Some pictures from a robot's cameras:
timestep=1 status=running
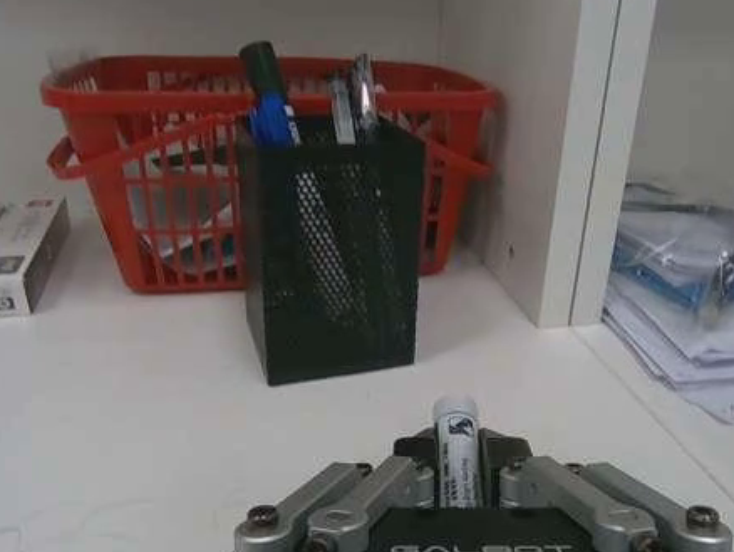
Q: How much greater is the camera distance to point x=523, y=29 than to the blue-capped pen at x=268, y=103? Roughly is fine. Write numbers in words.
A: four inches
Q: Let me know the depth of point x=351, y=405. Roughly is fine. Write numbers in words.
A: eleven inches
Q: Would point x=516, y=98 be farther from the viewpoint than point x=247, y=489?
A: yep
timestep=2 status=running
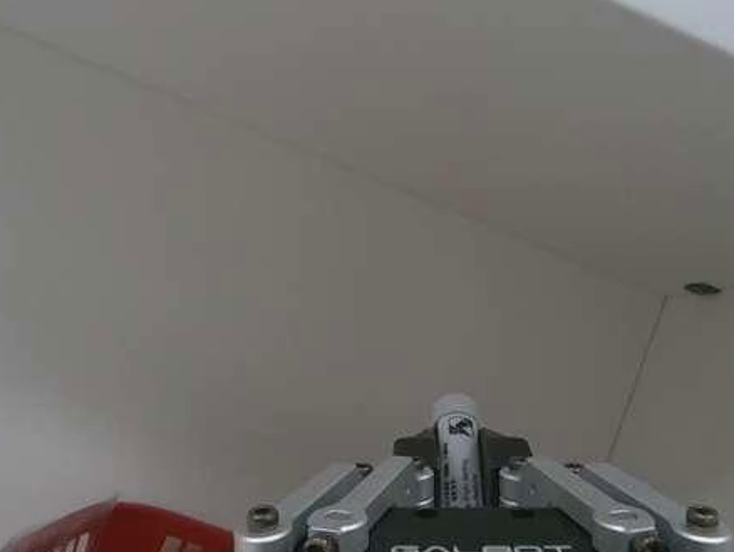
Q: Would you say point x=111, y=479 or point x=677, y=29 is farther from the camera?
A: point x=111, y=479
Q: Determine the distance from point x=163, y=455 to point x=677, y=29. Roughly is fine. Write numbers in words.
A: thirteen inches
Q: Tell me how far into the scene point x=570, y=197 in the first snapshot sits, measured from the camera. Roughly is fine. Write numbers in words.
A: thirteen inches
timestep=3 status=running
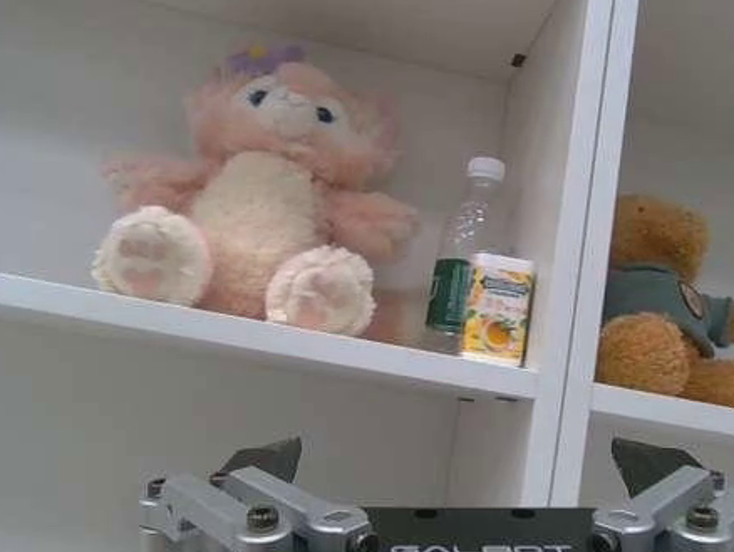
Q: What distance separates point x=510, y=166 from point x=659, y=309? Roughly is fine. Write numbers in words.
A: seven inches
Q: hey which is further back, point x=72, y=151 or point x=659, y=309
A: point x=72, y=151
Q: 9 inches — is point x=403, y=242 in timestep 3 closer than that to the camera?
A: nope
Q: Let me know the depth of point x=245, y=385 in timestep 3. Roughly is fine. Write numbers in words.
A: twenty-five inches
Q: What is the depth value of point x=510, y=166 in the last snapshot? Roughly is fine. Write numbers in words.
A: twenty-four inches
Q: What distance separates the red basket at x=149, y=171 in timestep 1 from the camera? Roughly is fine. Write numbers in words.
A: fourteen inches
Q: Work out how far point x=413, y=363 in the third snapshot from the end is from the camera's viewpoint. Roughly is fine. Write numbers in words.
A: thirteen inches
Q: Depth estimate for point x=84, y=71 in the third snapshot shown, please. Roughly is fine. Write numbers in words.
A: twenty-seven inches
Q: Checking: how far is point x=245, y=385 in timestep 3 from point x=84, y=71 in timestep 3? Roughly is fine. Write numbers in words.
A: fourteen inches
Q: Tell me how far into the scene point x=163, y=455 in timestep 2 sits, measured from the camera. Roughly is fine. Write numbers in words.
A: fourteen inches
